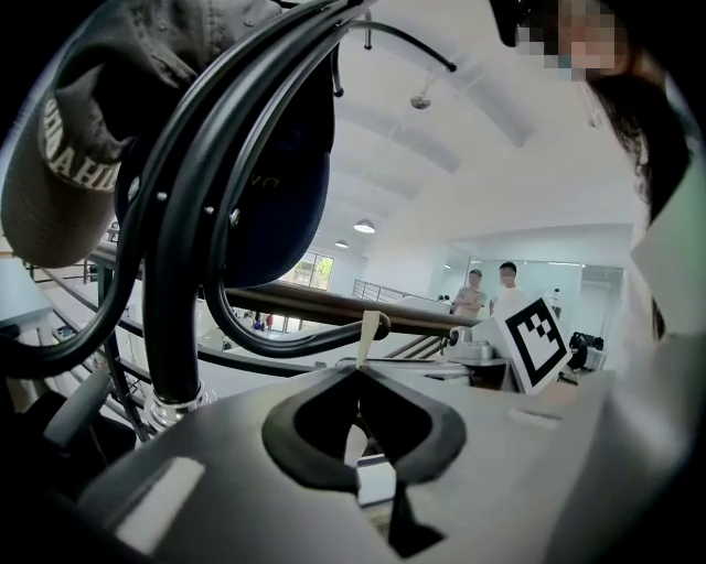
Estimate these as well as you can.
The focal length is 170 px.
Is the spot at pixel (420, 182) farther from the camera than the spot at pixel (366, 139), or is it the other way around? -> spot at pixel (420, 182)
